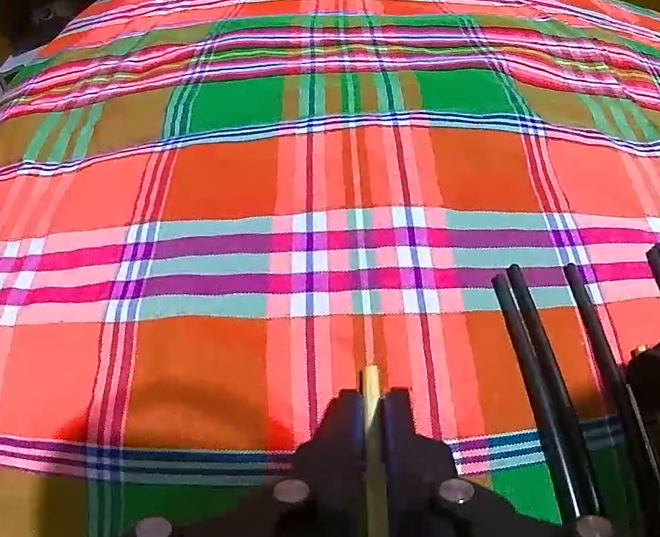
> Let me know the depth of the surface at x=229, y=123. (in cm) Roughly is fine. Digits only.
19
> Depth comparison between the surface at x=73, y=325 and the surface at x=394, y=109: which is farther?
surface at x=394, y=109
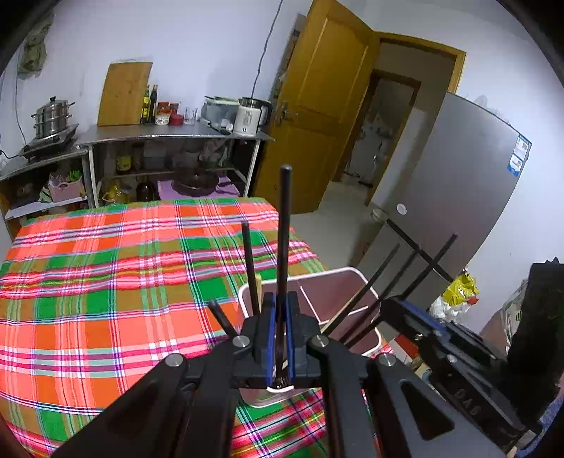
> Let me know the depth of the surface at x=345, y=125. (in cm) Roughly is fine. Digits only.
165
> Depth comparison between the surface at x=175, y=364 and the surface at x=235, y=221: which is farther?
surface at x=235, y=221
